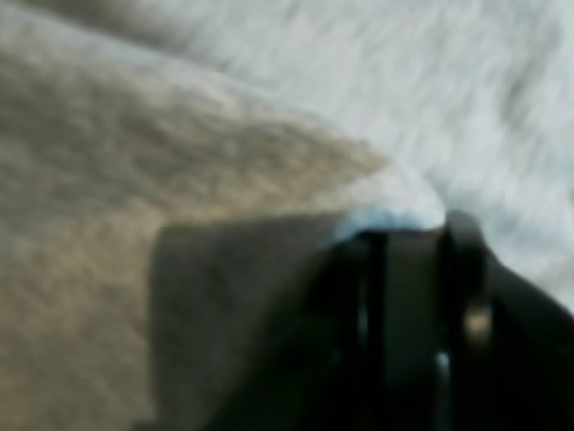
Quick one: depth of point (234, 64)?

Point (234, 64) sits 16.5 centimetres from the camera.

Point (555, 248) — depth?

Point (555, 248) lies at roughly 17.7 centimetres from the camera.

Estimate the distance from the camera to point (134, 313).

Point (134, 313) is at a depth of 13.5 centimetres.

Guess how far point (132, 150) is from the lens.

The range from the camera to point (132, 150) is 13.8 centimetres.

Depth check: which is nearer the camera, point (501, 33) or point (1, 109)?

Between point (501, 33) and point (1, 109), the one more in the foreground is point (1, 109).

How far off is point (234, 64) from point (77, 290)?

Straight-line distance, point (77, 290) to point (234, 64): 6.3 centimetres.

